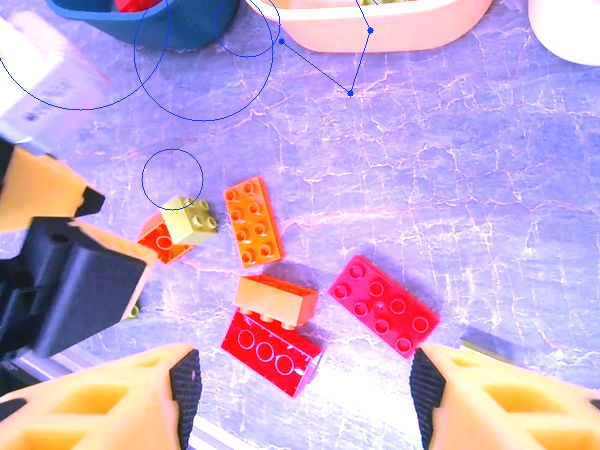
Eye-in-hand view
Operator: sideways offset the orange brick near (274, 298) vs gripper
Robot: 1.9 cm to the left
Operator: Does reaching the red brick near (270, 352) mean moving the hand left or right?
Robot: left
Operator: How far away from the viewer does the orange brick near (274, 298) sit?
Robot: 23.5 cm
